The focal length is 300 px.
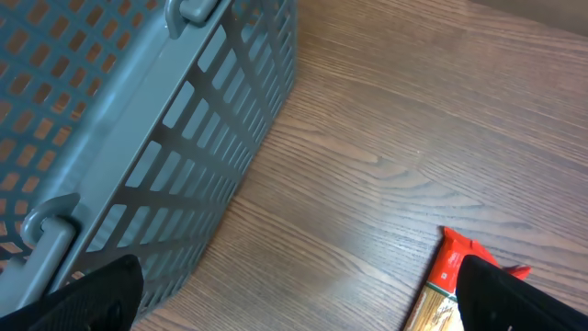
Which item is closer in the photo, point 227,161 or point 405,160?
point 227,161

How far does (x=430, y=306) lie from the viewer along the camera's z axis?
31.2 cm

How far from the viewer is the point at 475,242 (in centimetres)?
33.4

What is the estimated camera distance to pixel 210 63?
17.0cm

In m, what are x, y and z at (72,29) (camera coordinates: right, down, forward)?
(-0.237, -0.145, 0.313)

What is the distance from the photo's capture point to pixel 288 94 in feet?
1.278

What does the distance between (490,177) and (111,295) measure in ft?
1.296

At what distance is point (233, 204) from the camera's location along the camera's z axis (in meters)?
0.384

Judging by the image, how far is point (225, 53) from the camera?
0.589 ft

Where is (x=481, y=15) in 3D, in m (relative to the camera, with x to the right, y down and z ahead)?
(0.250, -0.203, 0.397)

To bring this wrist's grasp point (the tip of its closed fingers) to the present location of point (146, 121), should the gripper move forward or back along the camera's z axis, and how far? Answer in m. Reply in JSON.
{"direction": "forward", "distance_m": 0.039}

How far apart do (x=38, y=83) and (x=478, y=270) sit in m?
0.405

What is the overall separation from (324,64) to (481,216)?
27.3cm

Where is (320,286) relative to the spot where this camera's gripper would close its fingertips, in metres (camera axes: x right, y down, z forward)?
(0.030, 0.108, 0.257)

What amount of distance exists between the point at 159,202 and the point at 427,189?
11.81 inches

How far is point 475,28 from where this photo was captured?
39.4 centimetres

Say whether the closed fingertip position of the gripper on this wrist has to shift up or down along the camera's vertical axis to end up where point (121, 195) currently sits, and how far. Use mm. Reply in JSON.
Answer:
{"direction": "up", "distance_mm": 19}

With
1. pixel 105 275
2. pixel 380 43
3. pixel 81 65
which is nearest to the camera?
pixel 105 275

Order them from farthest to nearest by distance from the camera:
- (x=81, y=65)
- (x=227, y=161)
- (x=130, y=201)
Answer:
(x=81, y=65) > (x=227, y=161) > (x=130, y=201)

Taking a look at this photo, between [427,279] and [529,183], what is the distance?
0.166m

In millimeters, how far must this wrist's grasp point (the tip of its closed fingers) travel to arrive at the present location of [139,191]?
110

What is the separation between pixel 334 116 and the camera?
39.1cm

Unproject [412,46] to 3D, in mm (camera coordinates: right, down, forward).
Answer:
(158, -161, 399)

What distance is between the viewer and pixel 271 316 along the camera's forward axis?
0.352 meters

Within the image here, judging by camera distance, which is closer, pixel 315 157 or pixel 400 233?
pixel 400 233

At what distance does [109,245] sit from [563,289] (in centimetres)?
43.5

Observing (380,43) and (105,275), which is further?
(380,43)
